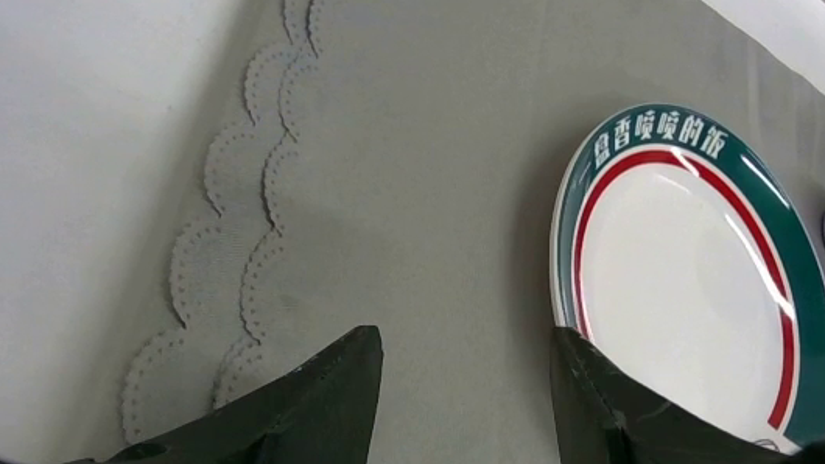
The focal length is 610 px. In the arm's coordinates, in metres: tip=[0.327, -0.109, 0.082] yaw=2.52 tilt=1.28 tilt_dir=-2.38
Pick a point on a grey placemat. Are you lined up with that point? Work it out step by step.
Grey placemat: at (417, 203)
Where the gripper would land, going straight down: (370, 378)
Gap right in the image ~ 0.013 m
Gap up in the image ~ 0.066 m
Image right, in the arm's axes = (cos(yaw), sin(yaw)) = (cos(2.52), sin(2.52)) = (-0.813, 0.582)
Image up, in the arm's axes = (-sin(yaw), cos(yaw)) = (-0.582, -0.813)
Move = gap right * image right + gap up * image up = 0.013 * (-0.813, 0.582) + 0.066 * (-0.582, -0.813) = (-0.049, -0.046) m
Target = tip + move = (0.327, -0.109) + (-0.049, -0.046) = (0.278, -0.155) m
Distance to move = sqrt((-0.049)**2 + (-0.046)**2) = 0.067 m
Lined up (within 0.02 m)? 0.067 >= 0.02, so no
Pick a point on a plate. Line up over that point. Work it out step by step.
Plate: at (696, 282)
Where the gripper would land, going straight down: (370, 378)
Gap right in the image ~ 0.168 m
Gap up in the image ~ 0.063 m
Image right, in the arm's axes = (cos(yaw), sin(yaw)) = (cos(2.52), sin(2.52)) = (-0.813, 0.582)
Image up, in the arm's axes = (-sin(yaw), cos(yaw)) = (-0.582, -0.813)
Move = gap right * image right + gap up * image up = 0.168 * (-0.813, 0.582) + 0.063 * (-0.582, -0.813) = (-0.173, 0.047) m
Target = tip + move = (0.327, -0.109) + (-0.173, 0.047) = (0.154, -0.062) m
Distance to move = sqrt((-0.173)**2 + 0.047**2) = 0.179 m
Lined up to begin with (within 0.02 m)? 0.179 >= 0.02, so no
